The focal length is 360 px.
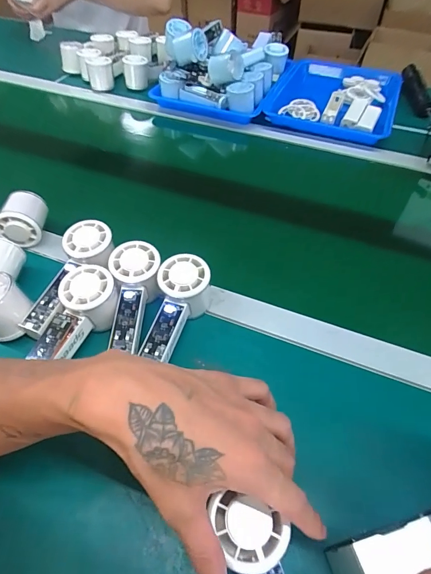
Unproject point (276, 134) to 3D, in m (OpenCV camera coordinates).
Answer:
(0.124, -0.310, 0.726)

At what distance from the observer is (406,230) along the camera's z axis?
2.393 ft

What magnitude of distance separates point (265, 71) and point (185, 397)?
0.84m

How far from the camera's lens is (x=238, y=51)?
0.76 meters

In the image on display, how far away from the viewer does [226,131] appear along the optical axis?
751 mm

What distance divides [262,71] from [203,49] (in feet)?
0.48

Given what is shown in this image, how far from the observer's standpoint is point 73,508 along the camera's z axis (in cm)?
30.1

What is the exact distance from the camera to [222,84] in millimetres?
742

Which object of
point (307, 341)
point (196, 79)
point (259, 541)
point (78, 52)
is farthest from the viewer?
point (78, 52)

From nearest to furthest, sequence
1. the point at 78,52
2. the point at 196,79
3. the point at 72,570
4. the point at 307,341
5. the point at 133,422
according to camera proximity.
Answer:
1. the point at 133,422
2. the point at 72,570
3. the point at 307,341
4. the point at 196,79
5. the point at 78,52

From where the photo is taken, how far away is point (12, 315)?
0.38 metres

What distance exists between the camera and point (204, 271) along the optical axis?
1.286 feet

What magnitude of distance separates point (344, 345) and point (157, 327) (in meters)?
0.21

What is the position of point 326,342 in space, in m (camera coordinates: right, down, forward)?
(0.126, 0.062, 0.402)

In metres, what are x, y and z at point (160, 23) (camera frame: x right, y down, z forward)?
(-0.171, -0.814, 1.100)

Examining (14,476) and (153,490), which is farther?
(14,476)

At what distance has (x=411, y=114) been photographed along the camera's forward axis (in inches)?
30.18

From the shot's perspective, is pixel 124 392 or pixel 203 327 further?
pixel 203 327

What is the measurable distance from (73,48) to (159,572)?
1.08 meters

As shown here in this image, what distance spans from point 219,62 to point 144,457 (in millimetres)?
782

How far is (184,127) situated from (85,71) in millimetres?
326

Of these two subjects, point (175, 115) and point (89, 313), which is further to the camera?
point (175, 115)

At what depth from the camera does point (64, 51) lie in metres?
0.91
